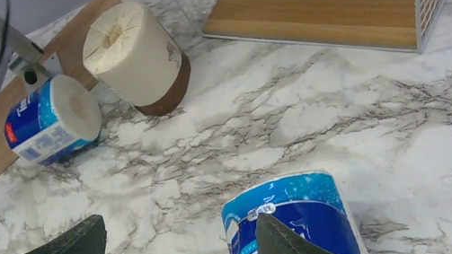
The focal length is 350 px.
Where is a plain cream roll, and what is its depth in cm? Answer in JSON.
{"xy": [130, 53], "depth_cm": 42.8}
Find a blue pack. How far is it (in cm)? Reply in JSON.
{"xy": [304, 200], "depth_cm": 26.5}
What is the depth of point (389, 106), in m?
0.36
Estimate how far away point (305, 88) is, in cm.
41.5
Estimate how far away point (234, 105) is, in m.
0.46
